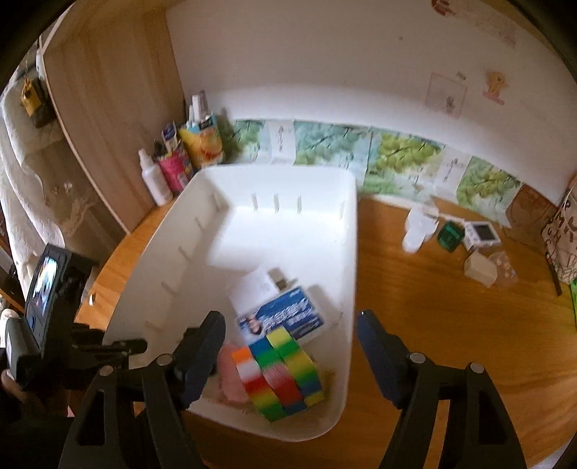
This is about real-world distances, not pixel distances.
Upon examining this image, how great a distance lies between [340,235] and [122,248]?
430 mm

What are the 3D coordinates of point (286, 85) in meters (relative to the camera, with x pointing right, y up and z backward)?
(-0.012, 0.326, -0.340)

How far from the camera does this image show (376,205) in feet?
1.221

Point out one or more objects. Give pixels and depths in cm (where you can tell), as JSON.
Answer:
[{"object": "white bottle", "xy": [155, 179], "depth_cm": 38.0}, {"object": "blue-labelled clear box", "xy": [285, 319]}, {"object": "green cube", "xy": [448, 236], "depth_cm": 28.9}, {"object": "multicoloured puzzle cube", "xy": [280, 375], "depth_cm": 16.2}, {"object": "white plastic bin", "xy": [289, 224], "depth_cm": 35.6}, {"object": "white block", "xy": [479, 269], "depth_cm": 25.0}]

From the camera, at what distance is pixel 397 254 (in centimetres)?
30.9

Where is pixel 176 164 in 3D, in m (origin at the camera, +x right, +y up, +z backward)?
(-0.243, 0.188, -0.394)

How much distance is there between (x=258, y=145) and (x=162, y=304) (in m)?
0.402

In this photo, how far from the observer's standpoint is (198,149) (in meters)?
0.418

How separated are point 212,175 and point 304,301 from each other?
25.3cm

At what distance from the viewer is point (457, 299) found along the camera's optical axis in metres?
0.253

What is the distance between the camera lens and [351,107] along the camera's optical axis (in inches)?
13.35

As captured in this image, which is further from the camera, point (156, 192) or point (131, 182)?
point (156, 192)

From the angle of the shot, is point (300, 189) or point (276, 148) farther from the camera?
point (276, 148)

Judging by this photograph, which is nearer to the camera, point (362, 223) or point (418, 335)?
point (418, 335)

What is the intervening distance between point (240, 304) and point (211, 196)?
8.29 inches

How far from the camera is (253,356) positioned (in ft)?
0.576

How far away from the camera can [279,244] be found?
33.4cm

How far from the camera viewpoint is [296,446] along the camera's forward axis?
17.4 cm
